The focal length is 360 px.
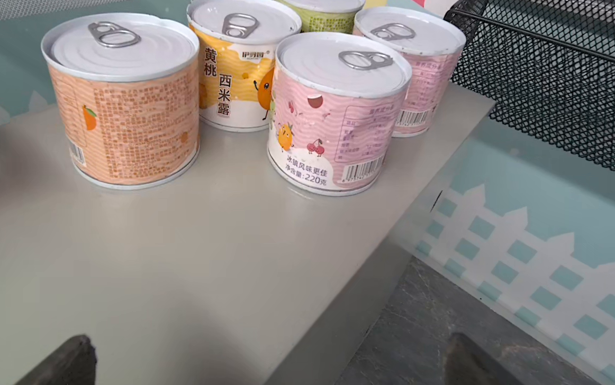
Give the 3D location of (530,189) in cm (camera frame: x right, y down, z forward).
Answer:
(31.1, -0.7, 54.6)

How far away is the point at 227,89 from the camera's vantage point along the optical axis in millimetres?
217

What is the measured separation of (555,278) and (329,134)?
0.553 metres

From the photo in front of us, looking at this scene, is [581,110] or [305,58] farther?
[581,110]

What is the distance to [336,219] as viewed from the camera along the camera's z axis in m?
0.198

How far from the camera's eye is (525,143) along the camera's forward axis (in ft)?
1.713

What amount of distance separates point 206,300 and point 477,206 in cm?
54.7

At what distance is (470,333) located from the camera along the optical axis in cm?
58.6

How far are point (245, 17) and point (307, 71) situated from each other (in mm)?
70

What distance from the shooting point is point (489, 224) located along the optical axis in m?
0.606

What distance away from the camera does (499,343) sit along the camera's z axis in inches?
22.97

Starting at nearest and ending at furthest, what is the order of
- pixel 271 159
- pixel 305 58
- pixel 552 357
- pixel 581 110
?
pixel 305 58
pixel 271 159
pixel 581 110
pixel 552 357

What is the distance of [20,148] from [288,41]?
0.549 feet

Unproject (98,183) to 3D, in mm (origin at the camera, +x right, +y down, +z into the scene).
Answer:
(-111, -5, 176)

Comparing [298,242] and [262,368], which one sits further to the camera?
[298,242]

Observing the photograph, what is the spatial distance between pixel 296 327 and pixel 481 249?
0.561 metres

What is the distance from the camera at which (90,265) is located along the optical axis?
5.94 inches

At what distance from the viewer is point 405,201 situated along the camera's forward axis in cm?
21.8

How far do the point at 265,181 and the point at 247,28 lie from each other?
0.089 meters

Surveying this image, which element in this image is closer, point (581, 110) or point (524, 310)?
point (581, 110)

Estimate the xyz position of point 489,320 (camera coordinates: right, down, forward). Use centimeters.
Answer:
(27.7, 18.1, 60.9)

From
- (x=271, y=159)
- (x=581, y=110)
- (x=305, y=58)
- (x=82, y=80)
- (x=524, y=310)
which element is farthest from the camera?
(x=524, y=310)

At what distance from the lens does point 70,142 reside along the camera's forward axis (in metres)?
0.170
